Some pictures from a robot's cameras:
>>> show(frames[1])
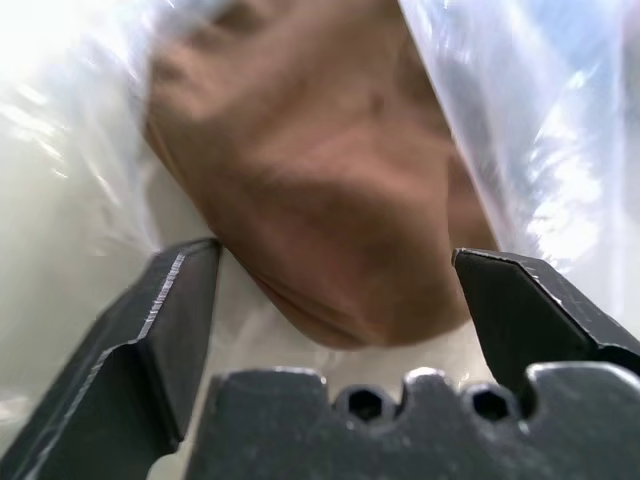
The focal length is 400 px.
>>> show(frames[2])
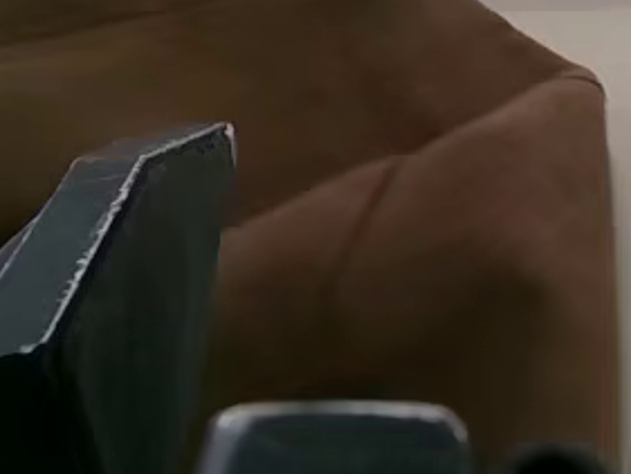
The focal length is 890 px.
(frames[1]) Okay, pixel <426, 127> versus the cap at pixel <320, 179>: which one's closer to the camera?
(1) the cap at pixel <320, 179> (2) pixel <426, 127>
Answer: 1
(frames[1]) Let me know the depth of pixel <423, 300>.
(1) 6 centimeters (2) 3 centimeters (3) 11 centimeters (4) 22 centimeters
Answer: 3
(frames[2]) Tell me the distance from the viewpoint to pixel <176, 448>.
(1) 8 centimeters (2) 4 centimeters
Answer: 1
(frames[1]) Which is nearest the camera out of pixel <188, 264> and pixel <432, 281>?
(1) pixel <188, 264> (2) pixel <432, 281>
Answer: 1
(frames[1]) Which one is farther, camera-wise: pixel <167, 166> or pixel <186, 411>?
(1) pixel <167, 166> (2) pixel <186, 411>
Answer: 1
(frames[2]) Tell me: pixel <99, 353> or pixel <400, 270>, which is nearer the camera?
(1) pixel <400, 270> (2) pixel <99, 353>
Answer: 2
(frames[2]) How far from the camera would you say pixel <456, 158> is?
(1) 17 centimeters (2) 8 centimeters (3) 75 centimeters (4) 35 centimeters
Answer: 1
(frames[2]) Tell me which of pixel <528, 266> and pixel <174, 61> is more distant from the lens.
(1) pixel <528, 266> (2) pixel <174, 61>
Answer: 2
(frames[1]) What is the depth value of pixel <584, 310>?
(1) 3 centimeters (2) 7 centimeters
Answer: 2
